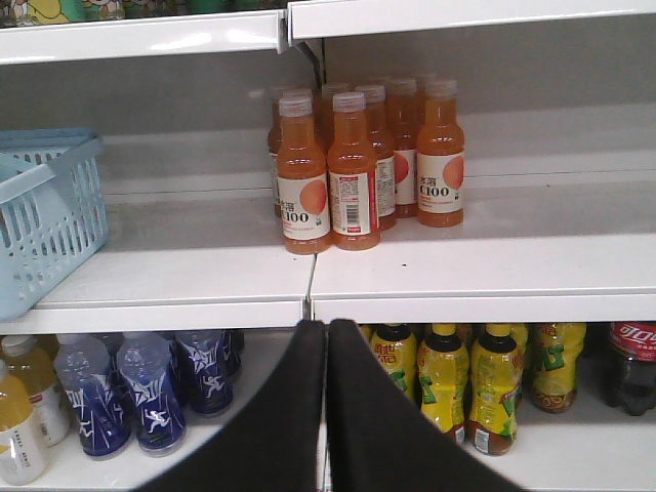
- Which of the two, point x=361, y=467 or point x=80, y=134, is further from the camera? Use a full sentence.
- In terms of distance to the camera, between point x=361, y=467 and point x=80, y=134 the larger belongs to point x=80, y=134.
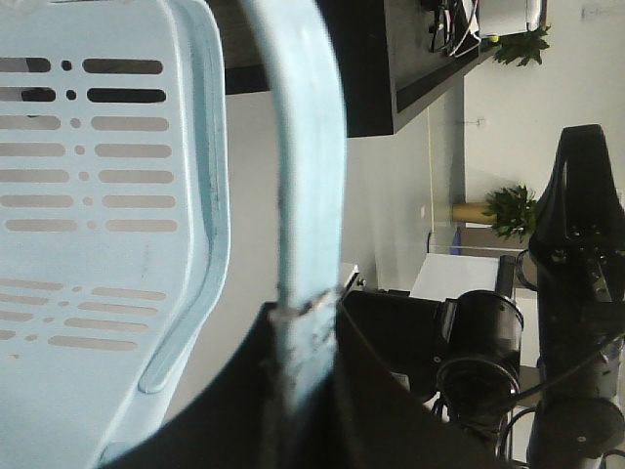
- Which of the two, the pale handle at x=308, y=148 or the slatted basket wall at x=98, y=195, is further from the camera? Use a full sentence.
- In terms of distance to the camera, between the pale handle at x=308, y=148 and the slatted basket wall at x=98, y=195 the larger belongs to the slatted basket wall.
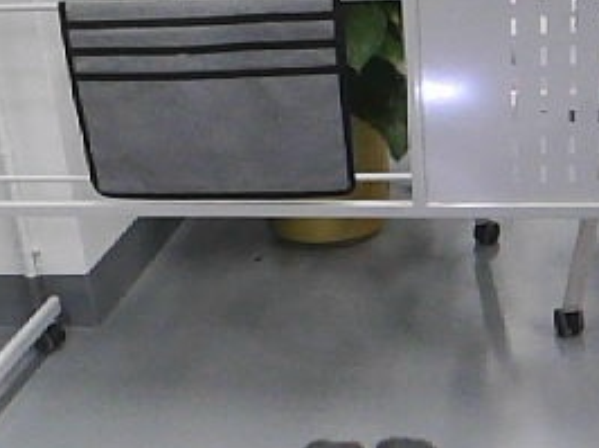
- Which of the two, point x=224, y=255 or point x=507, y=336, is further from the camera? Use a full sentence.
- In terms of distance to the camera, between point x=224, y=255 and point x=507, y=336 the larger belongs to point x=224, y=255.
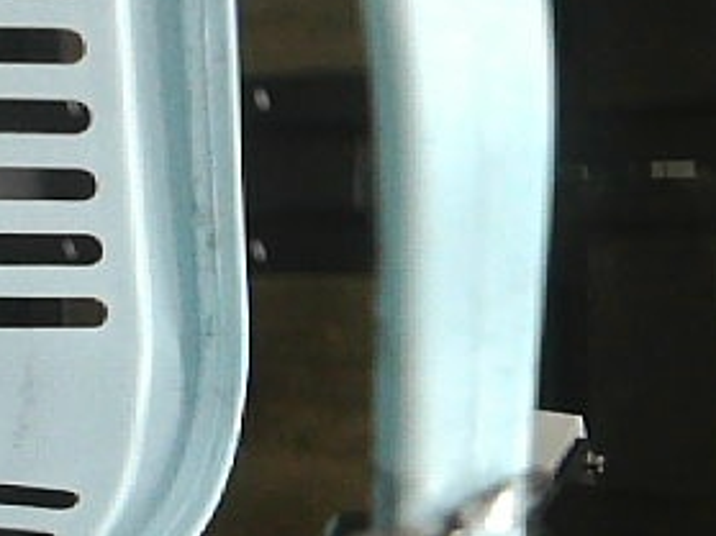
- Which of the two, point x=432, y=257 or point x=3, y=521, is further from the camera? Use a full sentence.
- In terms of distance to the camera, between point x=432, y=257 and point x=3, y=521 the larger belongs to point x=3, y=521.
